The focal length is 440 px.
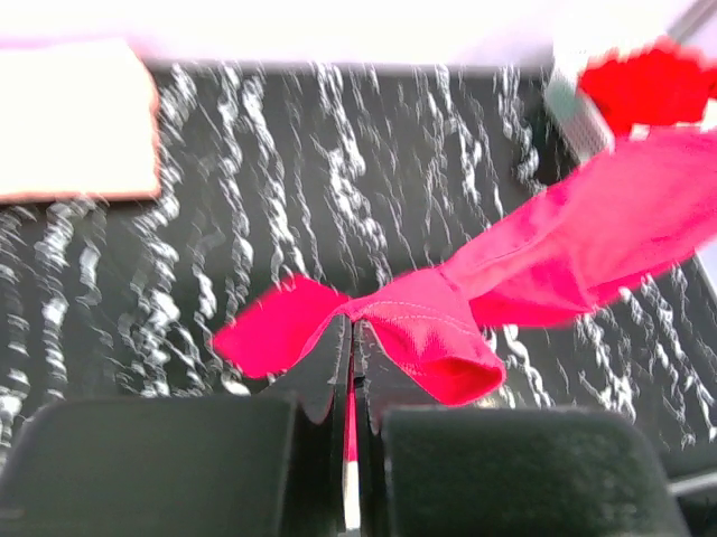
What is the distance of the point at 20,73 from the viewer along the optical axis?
572 mm

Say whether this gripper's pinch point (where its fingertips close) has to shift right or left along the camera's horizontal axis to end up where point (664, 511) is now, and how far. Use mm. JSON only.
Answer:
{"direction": "right", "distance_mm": 22}

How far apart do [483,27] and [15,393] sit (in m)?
0.855

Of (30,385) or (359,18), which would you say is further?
(359,18)

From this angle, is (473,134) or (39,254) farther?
(473,134)

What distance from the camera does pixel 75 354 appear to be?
51.0cm

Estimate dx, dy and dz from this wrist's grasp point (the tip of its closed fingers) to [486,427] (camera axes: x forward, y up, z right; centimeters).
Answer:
(-11.4, 0.7, 1.2)

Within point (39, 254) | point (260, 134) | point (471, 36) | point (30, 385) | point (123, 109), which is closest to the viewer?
point (30, 385)

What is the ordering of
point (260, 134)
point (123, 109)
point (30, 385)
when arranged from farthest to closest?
1. point (260, 134)
2. point (123, 109)
3. point (30, 385)

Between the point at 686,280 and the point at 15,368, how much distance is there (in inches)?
38.63

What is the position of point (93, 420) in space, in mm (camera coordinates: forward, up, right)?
(33, -11, -20)

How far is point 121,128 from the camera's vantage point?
0.580 meters

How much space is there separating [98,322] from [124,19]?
42.9 centimetres

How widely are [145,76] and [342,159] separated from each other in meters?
0.305

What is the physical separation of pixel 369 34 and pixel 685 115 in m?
0.511

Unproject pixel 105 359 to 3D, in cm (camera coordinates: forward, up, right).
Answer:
(51.4, -10.4, -30.2)

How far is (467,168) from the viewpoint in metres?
0.732

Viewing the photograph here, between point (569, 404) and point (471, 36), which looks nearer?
point (569, 404)

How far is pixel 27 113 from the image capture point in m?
0.559

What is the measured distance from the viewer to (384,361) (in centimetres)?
10.6

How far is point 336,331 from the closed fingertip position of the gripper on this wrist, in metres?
0.023

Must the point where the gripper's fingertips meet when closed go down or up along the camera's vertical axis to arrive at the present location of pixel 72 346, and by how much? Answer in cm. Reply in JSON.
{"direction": "down", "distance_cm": 6.8}

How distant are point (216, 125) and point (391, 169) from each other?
279mm

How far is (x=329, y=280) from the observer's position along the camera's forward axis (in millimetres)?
608

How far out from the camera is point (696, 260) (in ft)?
2.470

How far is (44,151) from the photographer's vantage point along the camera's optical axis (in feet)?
1.800

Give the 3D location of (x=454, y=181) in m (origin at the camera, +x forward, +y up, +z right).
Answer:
(0.716, 0.149, 0.154)
